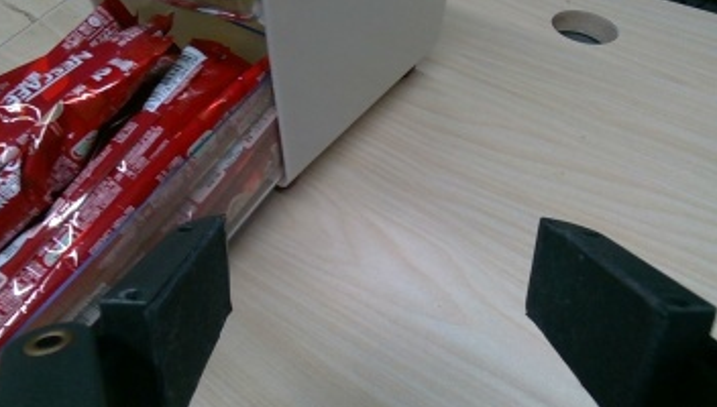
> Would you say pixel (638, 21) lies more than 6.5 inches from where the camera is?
Yes.
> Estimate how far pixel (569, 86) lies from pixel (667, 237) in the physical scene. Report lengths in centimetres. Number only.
12.3
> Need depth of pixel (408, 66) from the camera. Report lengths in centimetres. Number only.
27.7
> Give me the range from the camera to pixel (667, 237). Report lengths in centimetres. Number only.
23.4
